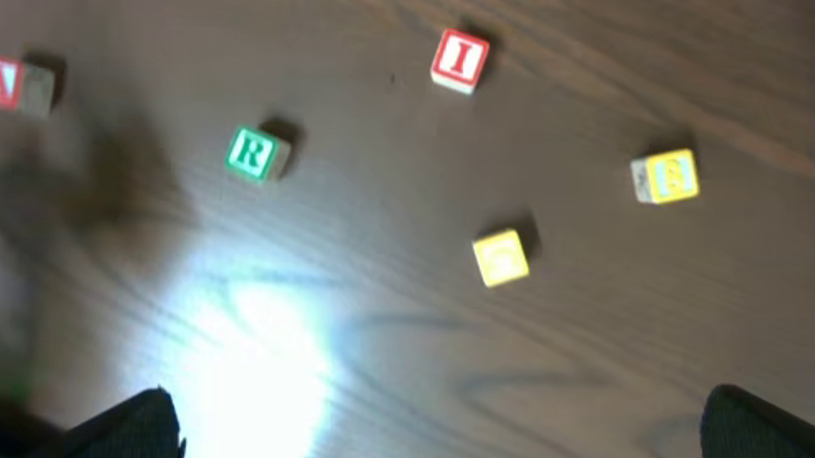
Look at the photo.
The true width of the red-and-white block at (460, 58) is 31 mm.
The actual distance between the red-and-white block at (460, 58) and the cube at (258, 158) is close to 147 mm.
